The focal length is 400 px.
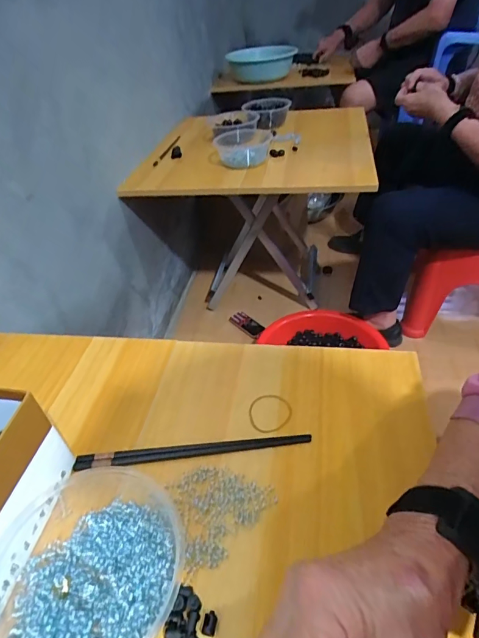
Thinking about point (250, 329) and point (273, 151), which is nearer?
point (273, 151)

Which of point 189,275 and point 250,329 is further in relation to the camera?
point 189,275

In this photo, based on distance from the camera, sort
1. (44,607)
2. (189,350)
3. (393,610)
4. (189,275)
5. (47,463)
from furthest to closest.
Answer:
(189,275)
(189,350)
(47,463)
(44,607)
(393,610)

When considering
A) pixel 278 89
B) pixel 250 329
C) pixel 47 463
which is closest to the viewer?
pixel 47 463

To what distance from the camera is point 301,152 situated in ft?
3.64

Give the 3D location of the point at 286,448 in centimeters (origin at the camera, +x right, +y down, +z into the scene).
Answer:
(4.6, 13.0, 40.2)

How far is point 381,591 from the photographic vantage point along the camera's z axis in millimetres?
209

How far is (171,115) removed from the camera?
1406mm

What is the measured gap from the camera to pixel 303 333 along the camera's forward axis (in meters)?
1.16

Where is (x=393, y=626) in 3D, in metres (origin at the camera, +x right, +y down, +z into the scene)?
(0.077, 0.154, 0.201)

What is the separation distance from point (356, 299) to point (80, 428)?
806 millimetres

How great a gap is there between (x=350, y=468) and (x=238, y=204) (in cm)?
88.2

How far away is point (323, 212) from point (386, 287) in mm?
834

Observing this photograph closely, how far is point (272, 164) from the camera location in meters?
1.04

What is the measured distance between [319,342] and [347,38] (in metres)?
1.42

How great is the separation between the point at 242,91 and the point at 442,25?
80.2cm

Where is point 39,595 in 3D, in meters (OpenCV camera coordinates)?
(-0.149, 0.206, 0.301)

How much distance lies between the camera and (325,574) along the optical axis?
0.21m

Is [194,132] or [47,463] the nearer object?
[47,463]

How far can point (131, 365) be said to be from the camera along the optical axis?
0.52m

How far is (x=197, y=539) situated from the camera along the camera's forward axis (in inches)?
13.51

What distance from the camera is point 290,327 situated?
1.15 m

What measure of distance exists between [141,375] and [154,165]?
2.481ft
